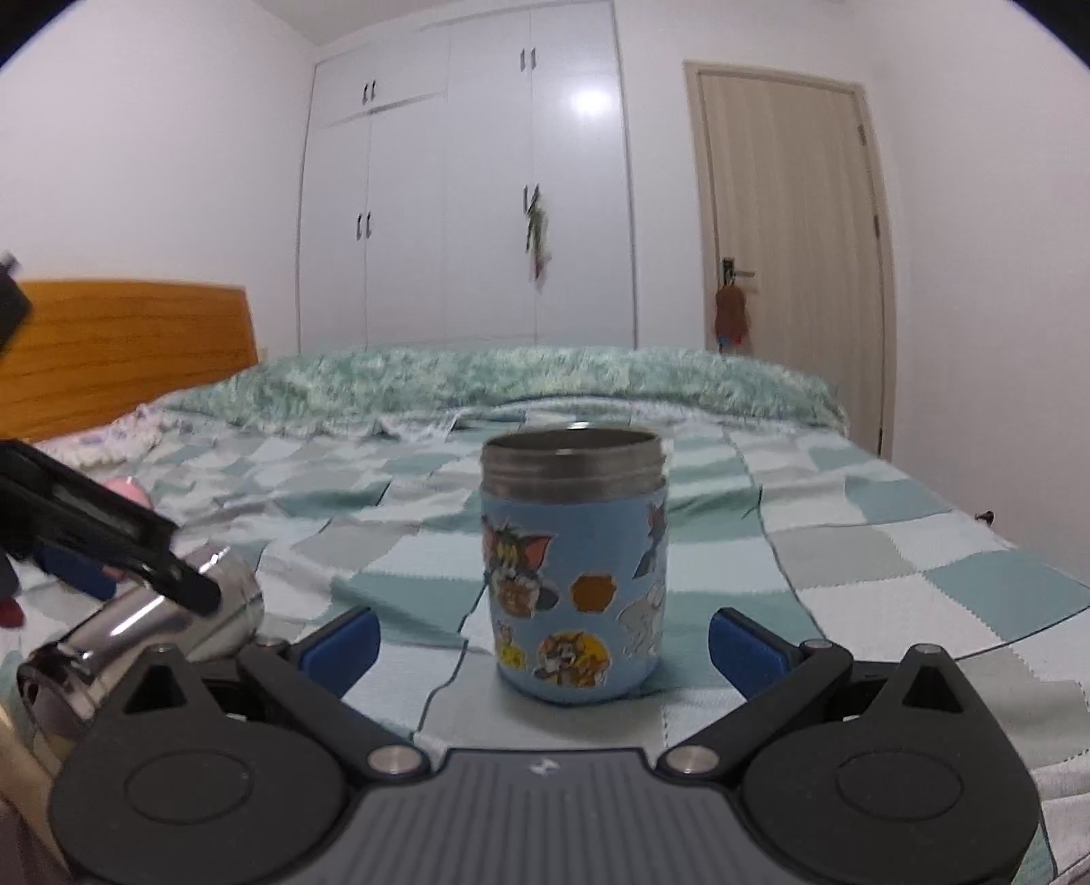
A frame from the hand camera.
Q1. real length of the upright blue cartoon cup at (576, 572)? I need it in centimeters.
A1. 12.4cm

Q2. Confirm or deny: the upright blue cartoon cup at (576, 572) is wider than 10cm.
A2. no

